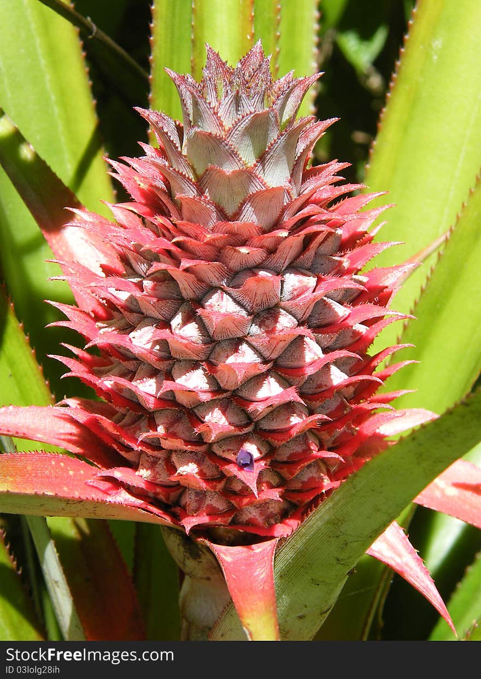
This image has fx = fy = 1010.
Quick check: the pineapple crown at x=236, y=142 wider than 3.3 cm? yes
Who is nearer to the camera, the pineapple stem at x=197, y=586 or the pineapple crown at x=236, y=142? pineapple crown
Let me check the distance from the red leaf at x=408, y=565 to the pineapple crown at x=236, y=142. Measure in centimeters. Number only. 12.8
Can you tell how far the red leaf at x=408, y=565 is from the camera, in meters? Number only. 0.285
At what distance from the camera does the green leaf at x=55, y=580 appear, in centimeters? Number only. 31.5
